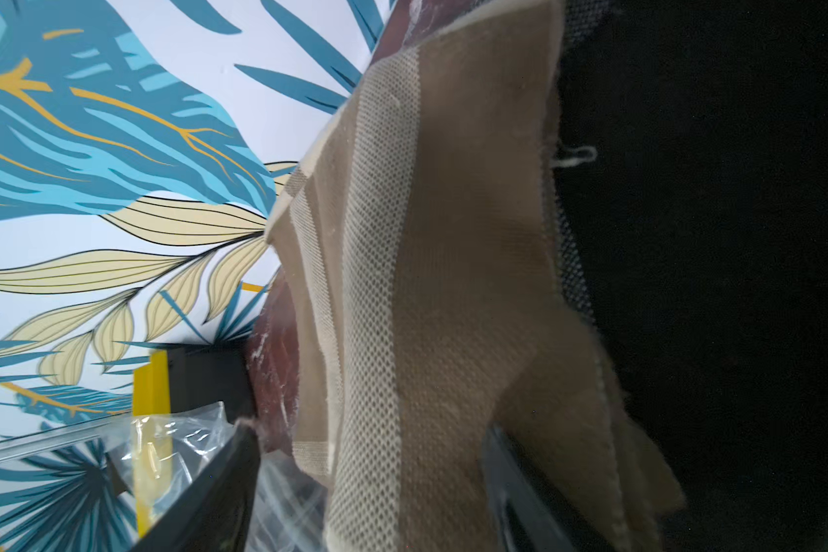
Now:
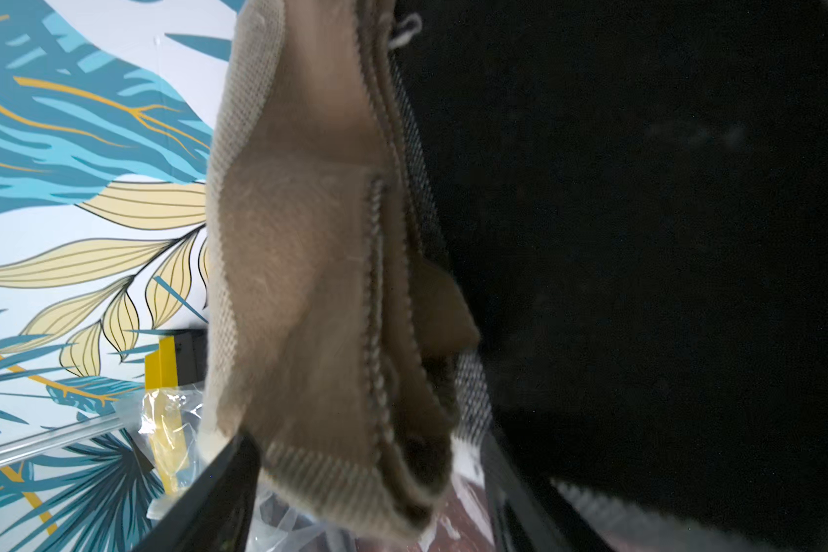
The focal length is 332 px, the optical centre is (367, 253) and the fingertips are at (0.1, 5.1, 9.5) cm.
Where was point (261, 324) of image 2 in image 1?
[441, 451]
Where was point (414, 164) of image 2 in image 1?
[570, 282]
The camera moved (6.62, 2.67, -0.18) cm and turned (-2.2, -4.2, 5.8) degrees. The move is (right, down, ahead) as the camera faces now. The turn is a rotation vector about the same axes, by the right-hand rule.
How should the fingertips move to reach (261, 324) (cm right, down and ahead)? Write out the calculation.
Same point in image 1: (441, 451)
Lens distortion: small
With the camera's turn undone = (441, 451) rotated by (2.2, 4.2, -5.8) degrees = (484, 428)
Shift in x = 484 - 261 = 223 px
Pixels from centre = 484 - 367 = 117 px
Depth = (focal length * move right - pixels from centre * move ahead) / shift = (332 * 6.62 - 117 * (-0.18)) / 223 = (2197.84 - (-21.06)) / 223 = 2218.9 / 223 = 10.0 cm
Right of the camera ~ -3.1 cm
Down from the camera ~ 2.0 cm
Offset = (right, down, depth) - fingertips = (-3.1, 2.0, 10.0) - (0.1, 5.1, 9.5) = (-3.2, -3.1, 0.5) cm
Would closing now pinch that exact spot? no
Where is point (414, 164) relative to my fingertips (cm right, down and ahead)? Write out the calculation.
Same point in image 1: (570, 282)
Lens distortion: small
With the camera's turn undone = (570, 282) rotated by (2.2, 4.2, -5.8) degrees = (606, 247)
Shift in x = 606 - 414 = 192 px
Pixels from centre = 606 - 367 = 239 px
Depth = (focal length * move right - pixels from centre * move ahead) / shift = (332 * 6.62 - 239 * (-0.18)) / 192 = (2197.84 - (-43.02)) / 192 = 2240.86 / 192 = 11.7 cm
Right of the camera ~ 1.7 cm
Down from the camera ~ -2.9 cm
Offset = (right, down, depth) - fingertips = (1.7, -2.9, 11.7) - (0.1, 5.1, 9.5) = (1.6, -8.0, 2.2) cm
Would closing now pinch that exact spot? no
